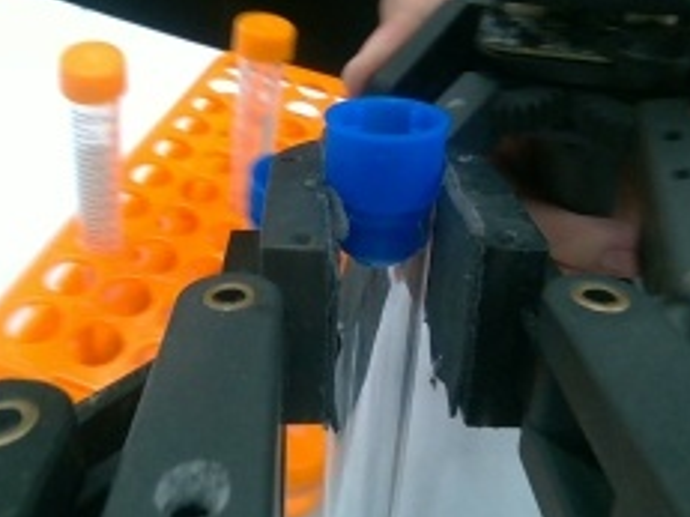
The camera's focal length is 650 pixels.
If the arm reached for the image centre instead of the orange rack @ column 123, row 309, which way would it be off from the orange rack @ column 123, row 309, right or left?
right
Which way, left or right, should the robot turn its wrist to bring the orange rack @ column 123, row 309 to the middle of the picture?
left
